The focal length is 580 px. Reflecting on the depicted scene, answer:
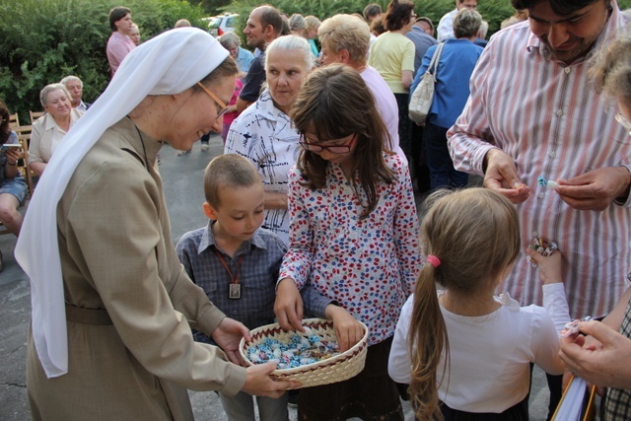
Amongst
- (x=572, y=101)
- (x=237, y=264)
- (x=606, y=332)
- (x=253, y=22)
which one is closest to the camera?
(x=606, y=332)

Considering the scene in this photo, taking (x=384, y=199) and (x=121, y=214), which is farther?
(x=384, y=199)

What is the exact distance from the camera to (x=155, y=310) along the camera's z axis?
67.9 inches

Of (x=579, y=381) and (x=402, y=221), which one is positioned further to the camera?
(x=402, y=221)

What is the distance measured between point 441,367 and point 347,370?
33 cm

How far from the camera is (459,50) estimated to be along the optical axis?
5809mm

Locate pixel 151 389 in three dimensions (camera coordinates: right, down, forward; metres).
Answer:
(-0.55, 0.61, 1.95)

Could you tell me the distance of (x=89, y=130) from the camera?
172cm

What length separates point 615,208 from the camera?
6.81 ft

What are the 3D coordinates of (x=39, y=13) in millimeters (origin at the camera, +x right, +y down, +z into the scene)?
(-4621, -3307, 9688)

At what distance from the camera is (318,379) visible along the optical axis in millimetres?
2010

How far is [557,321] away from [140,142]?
1498 mm

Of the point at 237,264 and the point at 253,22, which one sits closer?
the point at 237,264

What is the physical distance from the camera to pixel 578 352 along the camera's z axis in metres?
1.60

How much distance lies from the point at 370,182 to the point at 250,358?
83 centimetres

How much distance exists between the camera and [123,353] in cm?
185

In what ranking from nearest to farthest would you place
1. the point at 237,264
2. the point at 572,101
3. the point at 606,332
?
the point at 606,332 < the point at 572,101 < the point at 237,264

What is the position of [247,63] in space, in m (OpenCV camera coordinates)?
(-1.03, -2.25, 8.84)

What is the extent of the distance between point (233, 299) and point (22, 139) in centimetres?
611

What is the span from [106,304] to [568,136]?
1.65 metres

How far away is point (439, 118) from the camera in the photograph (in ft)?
19.7

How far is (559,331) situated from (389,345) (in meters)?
0.82

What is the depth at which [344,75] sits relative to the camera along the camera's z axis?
2.28m
